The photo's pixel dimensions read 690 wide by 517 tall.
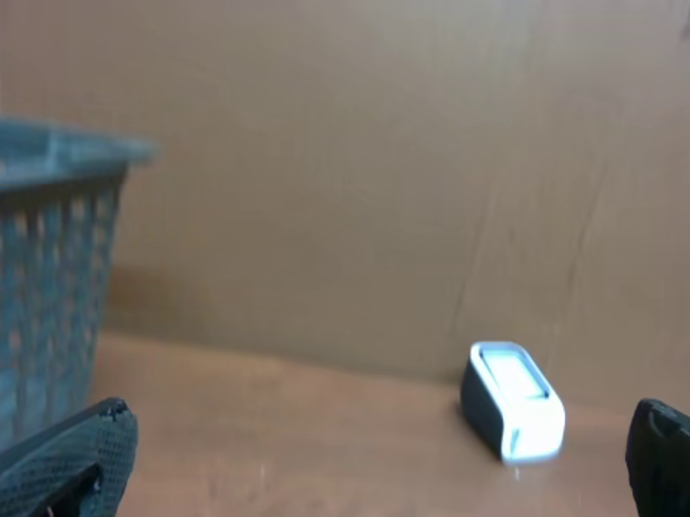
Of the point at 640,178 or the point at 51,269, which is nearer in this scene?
the point at 51,269

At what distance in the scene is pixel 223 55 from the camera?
59.0 centimetres

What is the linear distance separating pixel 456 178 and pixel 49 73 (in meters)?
0.536

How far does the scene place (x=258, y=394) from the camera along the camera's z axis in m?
0.567

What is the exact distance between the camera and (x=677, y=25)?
1.777 feet

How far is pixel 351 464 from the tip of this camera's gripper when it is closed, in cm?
41.1

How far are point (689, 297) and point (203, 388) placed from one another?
2.193ft

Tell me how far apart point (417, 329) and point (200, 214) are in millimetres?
339

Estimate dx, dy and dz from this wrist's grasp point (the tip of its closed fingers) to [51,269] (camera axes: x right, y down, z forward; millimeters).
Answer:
(-197, -27, 222)

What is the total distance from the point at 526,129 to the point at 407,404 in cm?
38.4

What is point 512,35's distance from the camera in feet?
1.829

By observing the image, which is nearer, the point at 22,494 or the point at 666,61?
the point at 22,494

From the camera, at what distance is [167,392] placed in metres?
0.541

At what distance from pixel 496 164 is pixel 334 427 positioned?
0.383 meters

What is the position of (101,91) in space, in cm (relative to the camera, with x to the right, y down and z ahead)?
(-30.9, -21.3, 61.3)

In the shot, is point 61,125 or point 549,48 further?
point 61,125

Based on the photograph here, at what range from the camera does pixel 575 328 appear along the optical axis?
65.1 cm

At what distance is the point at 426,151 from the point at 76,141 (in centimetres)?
38.5

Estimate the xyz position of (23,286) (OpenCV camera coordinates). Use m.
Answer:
(-0.192, 0.017, 0.291)

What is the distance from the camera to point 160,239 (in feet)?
2.152

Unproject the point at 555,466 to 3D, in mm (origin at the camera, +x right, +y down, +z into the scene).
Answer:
(239, 236, 511)

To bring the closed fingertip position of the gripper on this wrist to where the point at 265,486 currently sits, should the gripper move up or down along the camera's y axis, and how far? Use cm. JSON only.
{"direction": "down", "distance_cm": 17.2}

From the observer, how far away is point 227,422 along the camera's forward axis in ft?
1.654

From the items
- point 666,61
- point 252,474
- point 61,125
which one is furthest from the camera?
point 61,125

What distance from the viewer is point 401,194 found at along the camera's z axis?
0.617m

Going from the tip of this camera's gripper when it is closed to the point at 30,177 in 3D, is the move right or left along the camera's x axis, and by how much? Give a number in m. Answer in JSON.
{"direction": "left", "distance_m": 0.181}

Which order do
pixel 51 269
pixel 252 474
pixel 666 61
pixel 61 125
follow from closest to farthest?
pixel 51 269 → pixel 252 474 → pixel 666 61 → pixel 61 125
